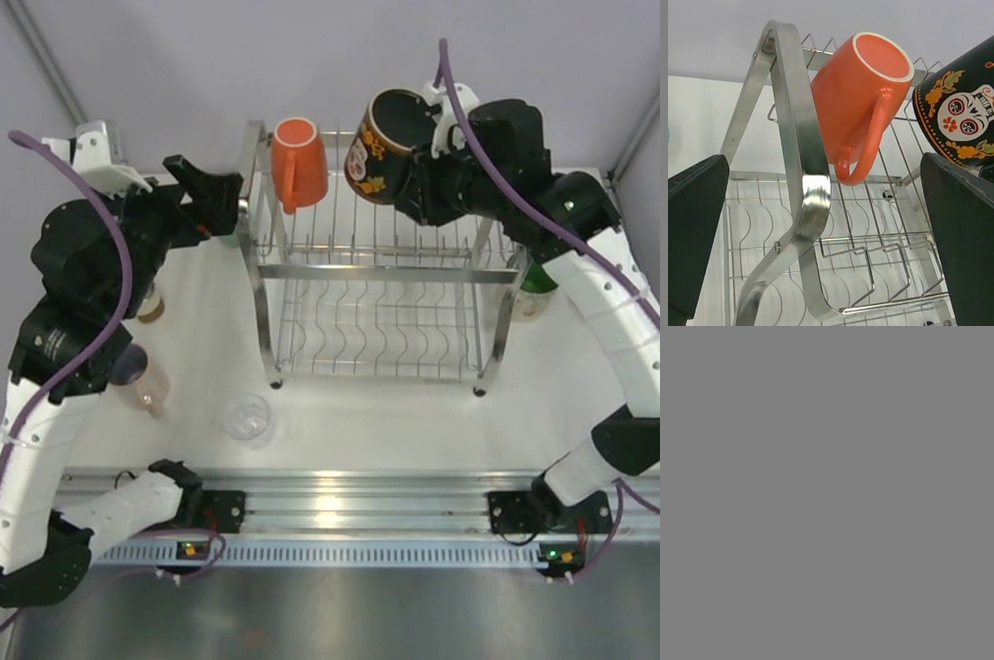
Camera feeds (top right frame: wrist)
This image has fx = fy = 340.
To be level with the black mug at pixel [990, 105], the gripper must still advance 4 in.
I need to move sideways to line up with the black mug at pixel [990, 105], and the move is 5 in to the right.
